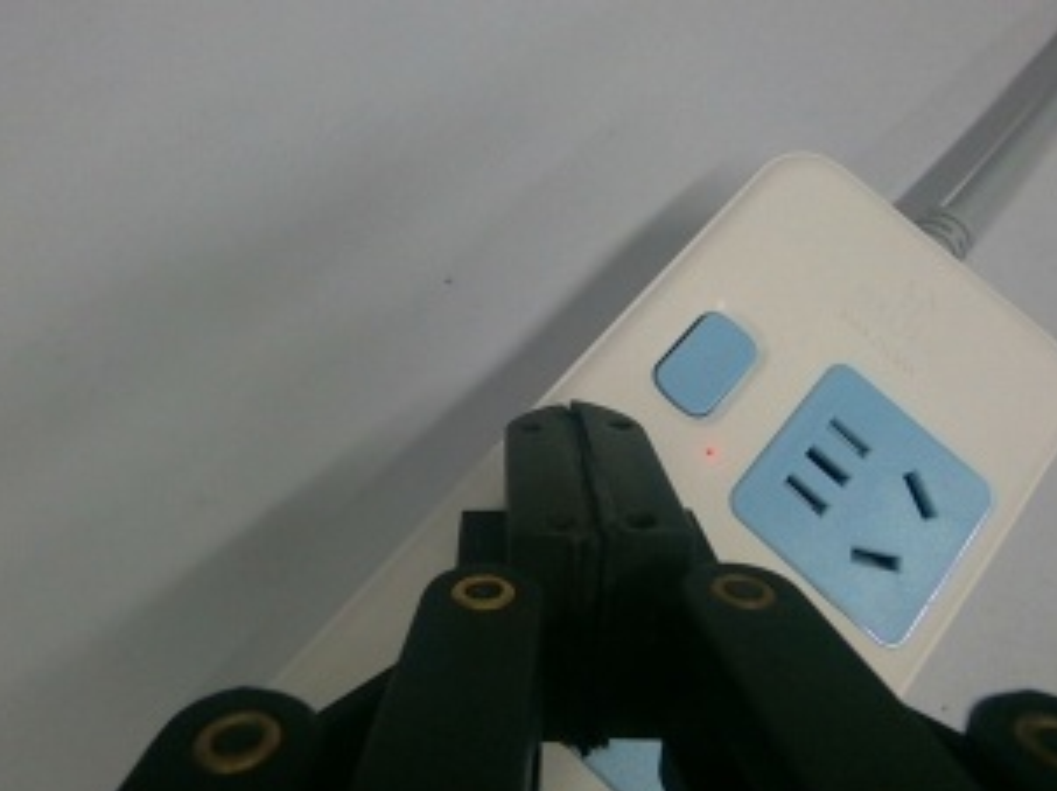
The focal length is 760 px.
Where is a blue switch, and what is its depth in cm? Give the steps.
Position in the image: (705, 362)
Edges: (679, 338), (731, 390)
Span in pixels = sqrt((731 - 679)^2 + (390 - 338)^2) = 74 px
True span ≈ 1.2 cm
Distance from the camera = focal length * true span / span in pixels = 760 * 1.2 / 74 = 12.3 cm
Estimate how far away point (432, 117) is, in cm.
16.6
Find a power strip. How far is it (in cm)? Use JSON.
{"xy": [894, 299], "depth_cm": 13.5}
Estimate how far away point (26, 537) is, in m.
0.13
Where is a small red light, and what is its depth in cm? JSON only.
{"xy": [712, 453], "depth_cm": 12.3}
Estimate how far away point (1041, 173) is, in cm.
18.2
